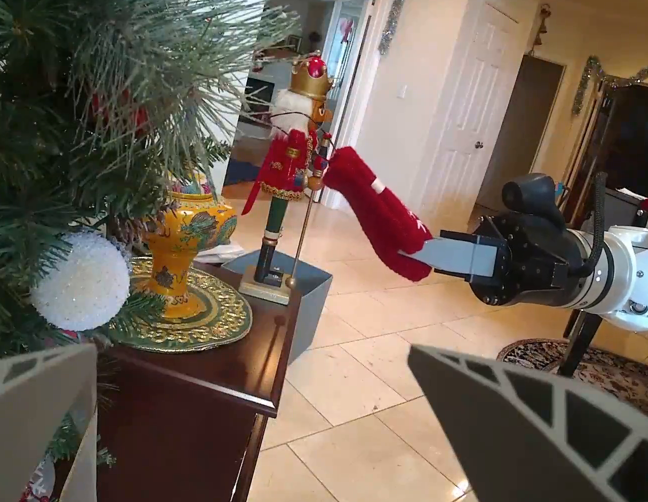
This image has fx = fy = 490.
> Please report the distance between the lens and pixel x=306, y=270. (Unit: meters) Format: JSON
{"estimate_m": 2.020}
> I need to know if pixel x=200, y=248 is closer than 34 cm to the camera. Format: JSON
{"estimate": false}
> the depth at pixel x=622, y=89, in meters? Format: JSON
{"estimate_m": 4.713}
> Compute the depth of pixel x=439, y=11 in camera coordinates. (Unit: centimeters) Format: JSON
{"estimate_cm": 368.9}
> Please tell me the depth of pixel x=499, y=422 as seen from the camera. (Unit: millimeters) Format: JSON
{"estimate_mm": 83}
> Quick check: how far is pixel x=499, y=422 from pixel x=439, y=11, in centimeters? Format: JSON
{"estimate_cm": 416.0}
